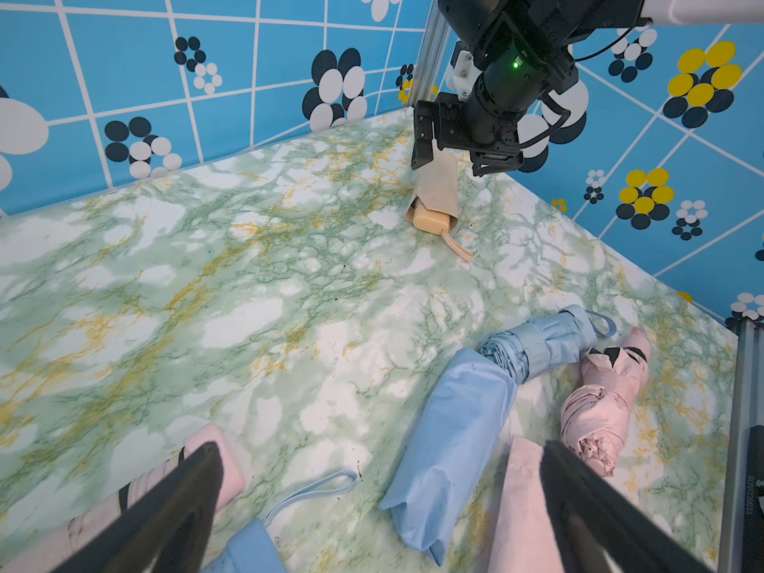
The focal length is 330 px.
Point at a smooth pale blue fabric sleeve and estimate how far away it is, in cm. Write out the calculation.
Position in the image: (467, 407)
Edge pixels: (407, 543), (488, 359)
Apparent size = √((488 − 407)² + (543 − 359)²) = 201 px
Physical size ≈ 16.7 cm
Distance from the camera = focal length × physical size / apparent size = 330 × 16.7 / 201 = 27.4 cm
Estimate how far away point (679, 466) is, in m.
0.348
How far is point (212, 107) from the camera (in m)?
0.481
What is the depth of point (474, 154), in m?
0.377
